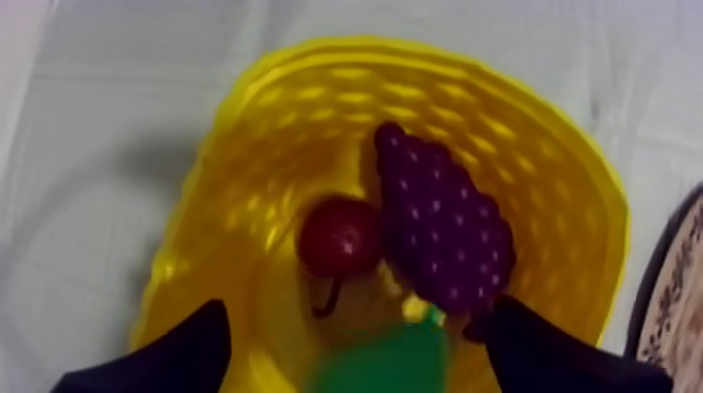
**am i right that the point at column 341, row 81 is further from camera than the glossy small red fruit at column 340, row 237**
No.

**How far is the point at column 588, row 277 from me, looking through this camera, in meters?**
~0.174 meters.

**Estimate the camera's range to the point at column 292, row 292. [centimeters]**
~26.5 centimeters.

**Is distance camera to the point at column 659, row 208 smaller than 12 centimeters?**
No.

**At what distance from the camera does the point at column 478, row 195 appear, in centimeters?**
~22.6 centimeters.

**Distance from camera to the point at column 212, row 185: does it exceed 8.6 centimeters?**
Yes.

